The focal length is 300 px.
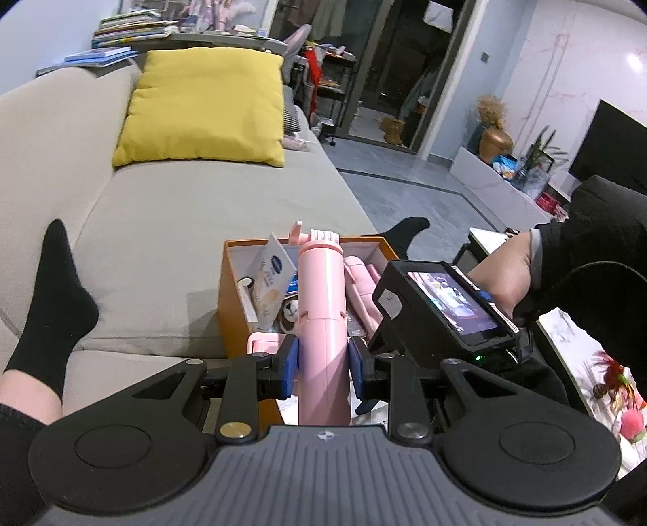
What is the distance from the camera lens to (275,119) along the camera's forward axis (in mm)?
728

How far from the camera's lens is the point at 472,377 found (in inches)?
3.17

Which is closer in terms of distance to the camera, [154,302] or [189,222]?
[154,302]

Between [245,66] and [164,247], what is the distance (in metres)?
0.604

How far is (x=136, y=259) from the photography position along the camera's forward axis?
0.404 metres

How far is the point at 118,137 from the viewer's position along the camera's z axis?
57.5cm

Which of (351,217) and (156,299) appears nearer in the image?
(156,299)

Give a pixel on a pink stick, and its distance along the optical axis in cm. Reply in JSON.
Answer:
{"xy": [323, 307], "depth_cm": 14.3}

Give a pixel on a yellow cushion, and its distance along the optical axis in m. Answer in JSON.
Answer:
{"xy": [201, 109], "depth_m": 0.660}

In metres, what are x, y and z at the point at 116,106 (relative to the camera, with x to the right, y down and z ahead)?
(-0.506, -0.399, 0.542)

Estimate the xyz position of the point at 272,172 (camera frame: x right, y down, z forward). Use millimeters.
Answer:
(-121, -231, 699)

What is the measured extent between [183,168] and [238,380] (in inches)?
27.19

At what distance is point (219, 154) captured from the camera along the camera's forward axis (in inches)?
26.69

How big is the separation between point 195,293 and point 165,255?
99mm

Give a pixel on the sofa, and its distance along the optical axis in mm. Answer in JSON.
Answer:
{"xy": [170, 226], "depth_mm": 477}

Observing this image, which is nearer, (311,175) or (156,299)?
(156,299)

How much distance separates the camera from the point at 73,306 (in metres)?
0.286

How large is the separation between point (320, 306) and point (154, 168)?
0.672 meters

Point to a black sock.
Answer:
(53,299)

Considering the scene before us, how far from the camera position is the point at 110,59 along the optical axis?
0.490m

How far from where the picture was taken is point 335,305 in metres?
0.146
